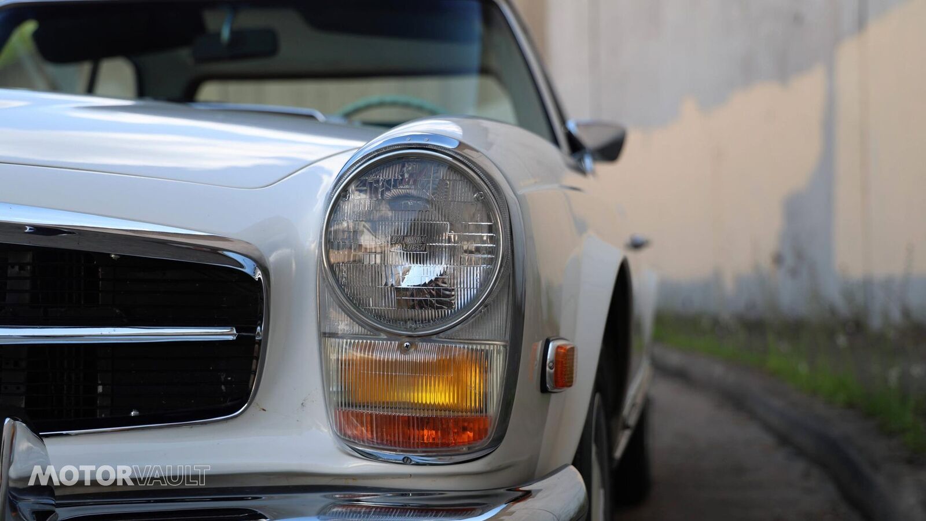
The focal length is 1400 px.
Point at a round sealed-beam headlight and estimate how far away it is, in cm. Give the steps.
Location: (413, 241)
Edges: (374, 328), (454, 158)
Size in pixels = √((454 - 374)² + (328 - 158)²) = 188 px
True size ≈ 17.9 cm
Depth = focal length · true size / size in pixels = 1400 · 17.9 / 188 = 133.3 cm
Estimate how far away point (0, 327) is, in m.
1.345
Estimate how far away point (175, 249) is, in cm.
134.4
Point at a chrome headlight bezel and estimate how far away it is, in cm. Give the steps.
Location: (473, 178)
Edges: (392, 334), (442, 149)
Size in pixels = √((442 - 392)² + (334 - 149)²) = 192 px
True size ≈ 18.3 cm
Depth = focal length · true size / size in pixels = 1400 · 18.3 / 192 = 133.4 cm
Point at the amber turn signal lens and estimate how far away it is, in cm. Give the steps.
Location: (414, 393)
Edges: (329, 389), (499, 397)
Size in pixels = √((499 - 329)² + (397 - 389)²) = 170 px
True size ≈ 16.0 cm
Depth = focal length · true size / size in pixels = 1400 · 16.0 / 170 = 131.8 cm
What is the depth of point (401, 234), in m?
1.332
